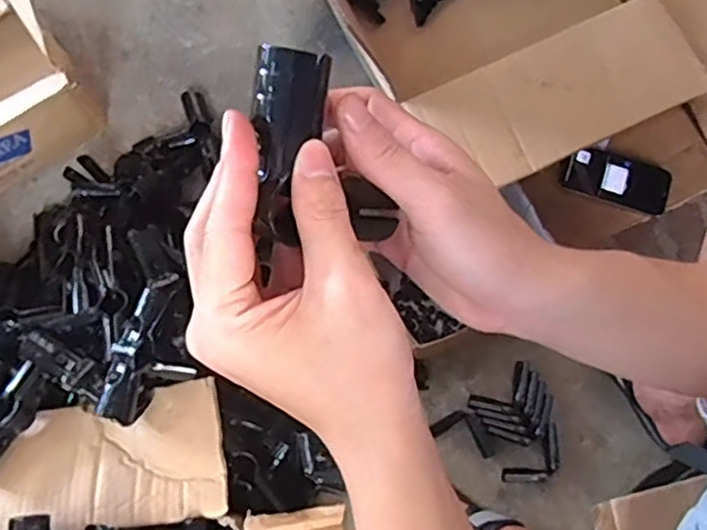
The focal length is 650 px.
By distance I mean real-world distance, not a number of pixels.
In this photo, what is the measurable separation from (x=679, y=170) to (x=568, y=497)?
1.521 ft

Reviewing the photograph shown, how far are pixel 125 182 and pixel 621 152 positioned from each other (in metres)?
0.663

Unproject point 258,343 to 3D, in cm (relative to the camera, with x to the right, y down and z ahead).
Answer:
(-3.6, 3.0, 25.7)

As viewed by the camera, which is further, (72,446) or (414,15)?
(414,15)

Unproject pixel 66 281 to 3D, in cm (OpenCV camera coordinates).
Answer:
(-31.5, 1.8, 75.7)

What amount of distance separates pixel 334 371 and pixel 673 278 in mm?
186

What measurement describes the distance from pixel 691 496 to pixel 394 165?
0.531m

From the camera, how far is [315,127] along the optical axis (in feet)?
0.899

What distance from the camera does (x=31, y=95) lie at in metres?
0.805

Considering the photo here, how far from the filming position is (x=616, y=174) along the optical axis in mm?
840

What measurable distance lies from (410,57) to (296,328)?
0.656m

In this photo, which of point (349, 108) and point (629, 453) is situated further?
point (629, 453)

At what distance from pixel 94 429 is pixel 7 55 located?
0.527 m

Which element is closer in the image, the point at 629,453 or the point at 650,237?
the point at 629,453

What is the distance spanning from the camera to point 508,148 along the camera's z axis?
2.251 feet

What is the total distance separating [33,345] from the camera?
69.9 centimetres

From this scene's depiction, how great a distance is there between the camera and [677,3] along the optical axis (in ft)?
2.227

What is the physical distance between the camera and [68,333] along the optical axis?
28.02 inches

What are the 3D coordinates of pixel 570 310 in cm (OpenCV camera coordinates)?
(10.4, 2.2, 30.5)

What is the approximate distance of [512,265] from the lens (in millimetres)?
288

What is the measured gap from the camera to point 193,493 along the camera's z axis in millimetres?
667

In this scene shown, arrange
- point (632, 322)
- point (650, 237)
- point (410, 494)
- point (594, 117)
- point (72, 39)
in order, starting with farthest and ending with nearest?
point (72, 39)
point (650, 237)
point (594, 117)
point (632, 322)
point (410, 494)

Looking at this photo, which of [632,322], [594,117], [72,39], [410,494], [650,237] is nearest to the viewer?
[410,494]
